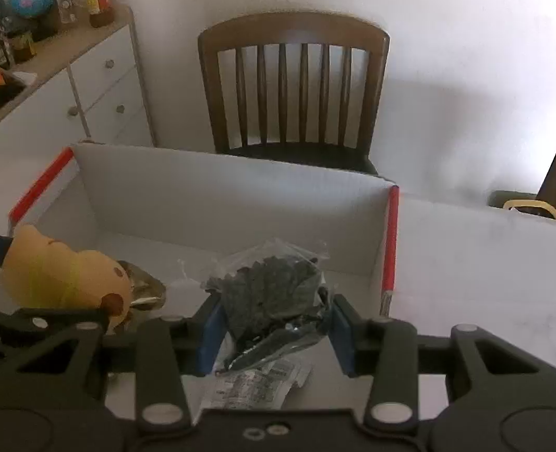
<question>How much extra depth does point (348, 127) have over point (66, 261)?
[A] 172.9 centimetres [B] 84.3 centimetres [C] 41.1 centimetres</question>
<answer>B</answer>
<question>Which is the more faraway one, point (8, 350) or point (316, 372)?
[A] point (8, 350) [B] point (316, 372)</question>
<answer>B</answer>
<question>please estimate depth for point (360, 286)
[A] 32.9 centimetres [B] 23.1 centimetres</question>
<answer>A</answer>
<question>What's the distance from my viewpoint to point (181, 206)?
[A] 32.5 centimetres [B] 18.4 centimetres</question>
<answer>A</answer>
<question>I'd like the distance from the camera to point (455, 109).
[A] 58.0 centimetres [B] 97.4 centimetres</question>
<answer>B</answer>
